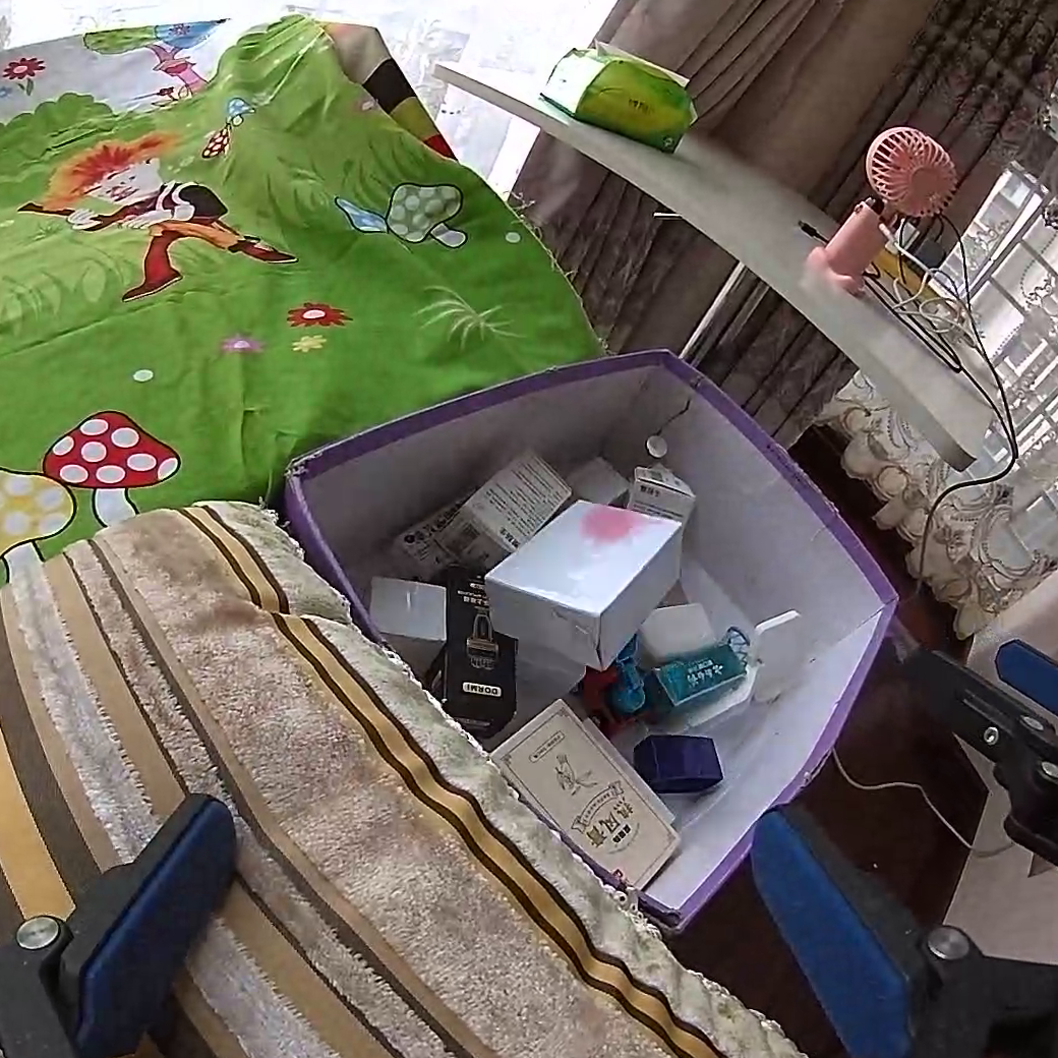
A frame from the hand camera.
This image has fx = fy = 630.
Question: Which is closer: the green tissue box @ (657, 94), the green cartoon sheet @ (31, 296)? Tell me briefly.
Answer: The closer one is the green cartoon sheet.

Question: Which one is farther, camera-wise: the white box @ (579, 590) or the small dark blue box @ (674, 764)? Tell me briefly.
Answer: The small dark blue box, it's more distant.

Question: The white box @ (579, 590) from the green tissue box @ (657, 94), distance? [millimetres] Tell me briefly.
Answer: About 562 mm, straight-line.

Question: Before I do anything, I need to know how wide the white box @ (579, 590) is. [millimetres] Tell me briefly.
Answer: Looks like 69 mm.

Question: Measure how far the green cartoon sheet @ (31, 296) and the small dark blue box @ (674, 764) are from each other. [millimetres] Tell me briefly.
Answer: Roughly 475 mm in a straight line.

